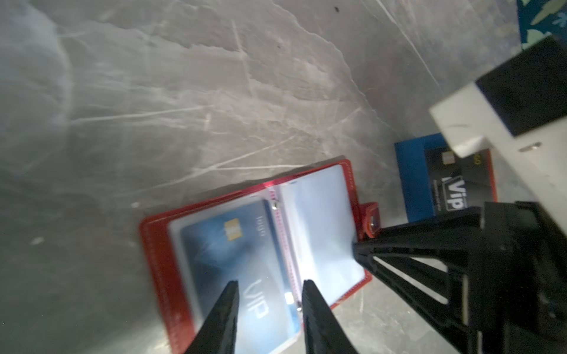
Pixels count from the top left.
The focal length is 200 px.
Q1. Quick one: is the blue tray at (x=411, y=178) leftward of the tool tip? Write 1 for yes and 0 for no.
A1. 0

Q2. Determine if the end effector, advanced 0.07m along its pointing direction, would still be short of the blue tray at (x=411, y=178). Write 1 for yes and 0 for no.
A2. 1

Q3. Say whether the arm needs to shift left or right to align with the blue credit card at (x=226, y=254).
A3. left

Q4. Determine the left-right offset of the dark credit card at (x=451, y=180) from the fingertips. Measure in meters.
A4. 0.173m to the right

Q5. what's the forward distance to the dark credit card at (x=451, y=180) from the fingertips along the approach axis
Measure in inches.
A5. approx. 4.2in

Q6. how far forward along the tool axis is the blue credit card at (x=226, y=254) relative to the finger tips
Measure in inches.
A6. approx. 1.1in

